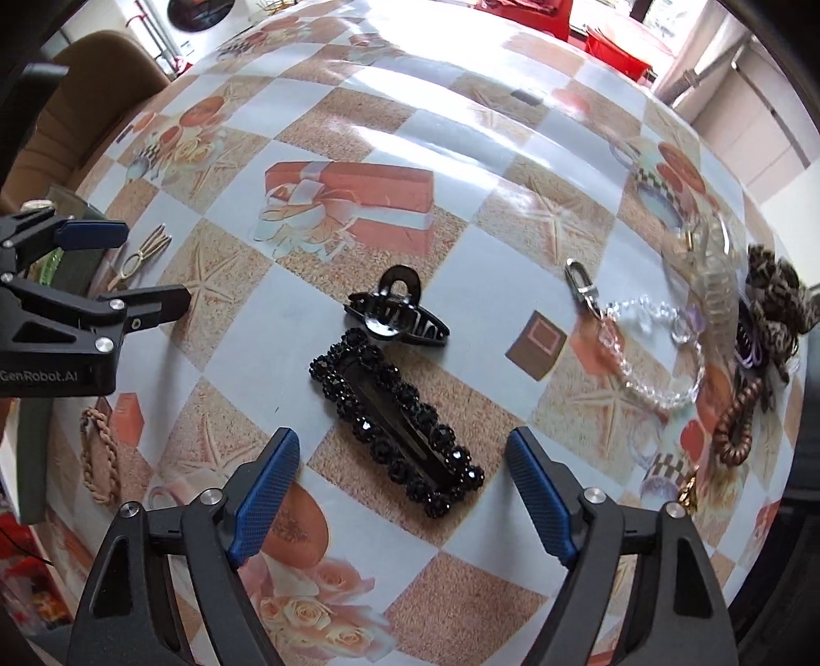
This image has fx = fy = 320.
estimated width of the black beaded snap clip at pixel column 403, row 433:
1.0 inches.
